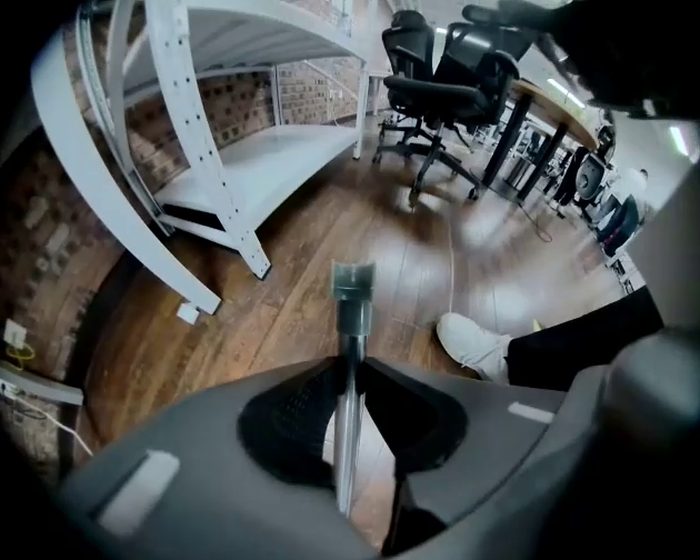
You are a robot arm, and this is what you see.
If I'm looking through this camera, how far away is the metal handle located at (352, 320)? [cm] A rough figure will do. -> It's about 10 centimeters away.
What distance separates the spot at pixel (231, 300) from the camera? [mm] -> 408 millimeters.
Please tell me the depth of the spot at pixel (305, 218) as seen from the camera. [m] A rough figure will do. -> I'd estimate 0.59 meters.
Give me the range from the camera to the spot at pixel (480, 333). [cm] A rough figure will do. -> The depth is 32 centimeters.
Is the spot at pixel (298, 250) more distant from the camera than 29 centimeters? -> Yes.
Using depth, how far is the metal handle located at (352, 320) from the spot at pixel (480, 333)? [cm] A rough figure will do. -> ~38 centimeters
